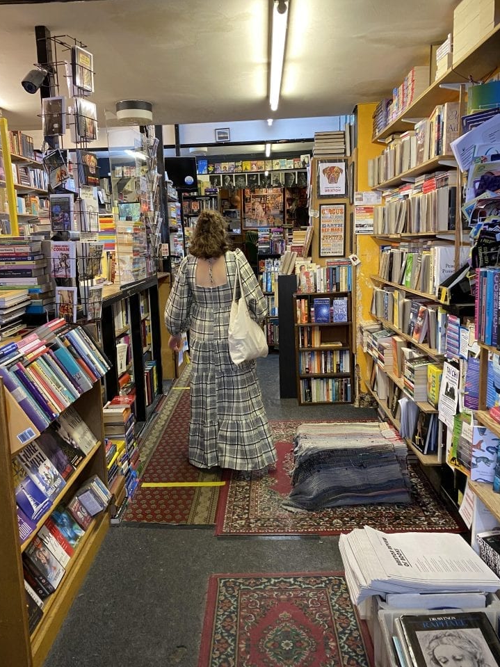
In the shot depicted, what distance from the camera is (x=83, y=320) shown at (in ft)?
8.84

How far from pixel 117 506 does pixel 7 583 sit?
119 centimetres

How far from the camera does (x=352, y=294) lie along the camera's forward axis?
5071 mm

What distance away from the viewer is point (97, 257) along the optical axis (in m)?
2.83

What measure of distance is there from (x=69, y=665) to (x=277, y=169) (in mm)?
7786

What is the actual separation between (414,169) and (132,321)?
104 inches

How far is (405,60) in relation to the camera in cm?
371

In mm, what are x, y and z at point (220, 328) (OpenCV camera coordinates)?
(-190, -32, 3350)

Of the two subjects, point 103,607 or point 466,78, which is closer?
point 103,607

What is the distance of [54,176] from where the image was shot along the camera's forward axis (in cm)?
265

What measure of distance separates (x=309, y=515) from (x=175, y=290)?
1.65m

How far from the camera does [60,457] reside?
2.40 meters

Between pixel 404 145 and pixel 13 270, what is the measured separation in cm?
274

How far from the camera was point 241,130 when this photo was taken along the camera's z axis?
29.3 ft

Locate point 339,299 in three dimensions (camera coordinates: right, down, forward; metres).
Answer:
(0.87, -0.33, 5.04)

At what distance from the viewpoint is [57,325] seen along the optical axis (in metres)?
2.45

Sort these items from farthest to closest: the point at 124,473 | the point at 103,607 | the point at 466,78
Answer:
1. the point at 124,473
2. the point at 466,78
3. the point at 103,607

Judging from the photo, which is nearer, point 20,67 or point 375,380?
point 20,67

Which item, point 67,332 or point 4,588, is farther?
point 67,332

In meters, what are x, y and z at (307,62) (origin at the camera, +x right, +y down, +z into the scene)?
(0.42, -1.98, 3.77)

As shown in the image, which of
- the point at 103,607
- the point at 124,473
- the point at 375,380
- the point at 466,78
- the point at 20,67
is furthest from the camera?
the point at 375,380

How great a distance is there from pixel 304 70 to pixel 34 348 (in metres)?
3.08

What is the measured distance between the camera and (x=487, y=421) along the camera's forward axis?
192cm
